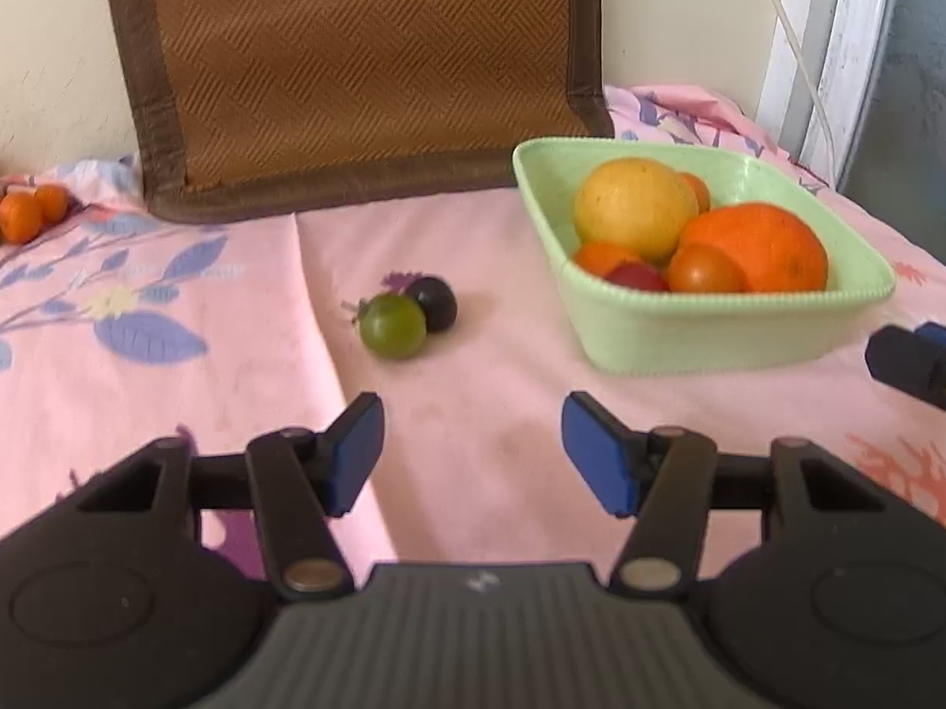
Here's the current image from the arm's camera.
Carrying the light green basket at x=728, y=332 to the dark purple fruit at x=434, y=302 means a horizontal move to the left in the frame.
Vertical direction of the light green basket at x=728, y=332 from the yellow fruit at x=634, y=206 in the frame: down
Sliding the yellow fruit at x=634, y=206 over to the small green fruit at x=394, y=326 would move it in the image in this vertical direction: down.
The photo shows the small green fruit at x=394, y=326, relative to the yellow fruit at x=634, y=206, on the left.
